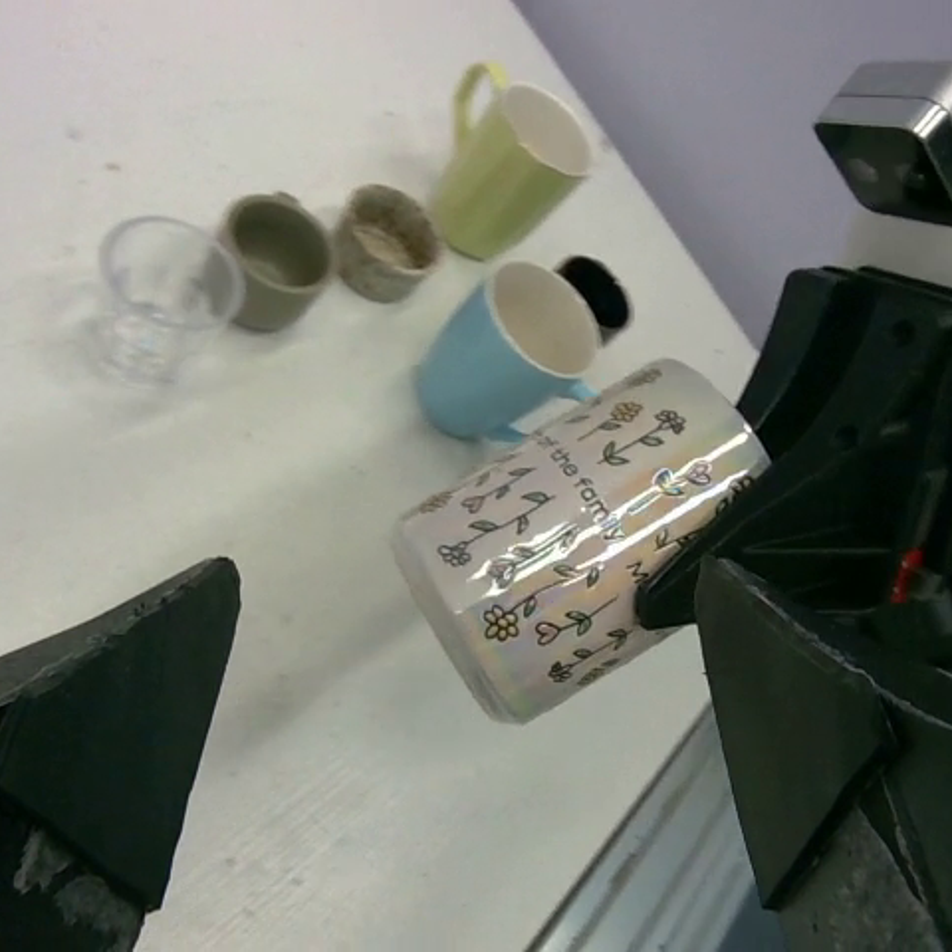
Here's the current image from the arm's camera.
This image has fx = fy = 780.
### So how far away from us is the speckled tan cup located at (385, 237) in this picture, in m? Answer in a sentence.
The depth of the speckled tan cup located at (385, 237) is 0.543 meters.

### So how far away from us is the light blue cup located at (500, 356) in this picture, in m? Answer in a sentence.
The depth of the light blue cup located at (500, 356) is 0.437 meters.

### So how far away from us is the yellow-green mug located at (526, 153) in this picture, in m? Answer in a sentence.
The depth of the yellow-green mug located at (526, 153) is 0.512 meters.

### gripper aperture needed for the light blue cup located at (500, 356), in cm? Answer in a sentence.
The true width of the light blue cup located at (500, 356) is 7.3 centimeters.

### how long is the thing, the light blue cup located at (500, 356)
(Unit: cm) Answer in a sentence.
From one end to the other, the light blue cup located at (500, 356) is roughly 12.2 centimeters.

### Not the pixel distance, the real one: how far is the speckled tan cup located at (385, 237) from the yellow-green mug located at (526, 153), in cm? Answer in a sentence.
The distance of the speckled tan cup located at (385, 237) from the yellow-green mug located at (526, 153) is about 11.3 centimeters.

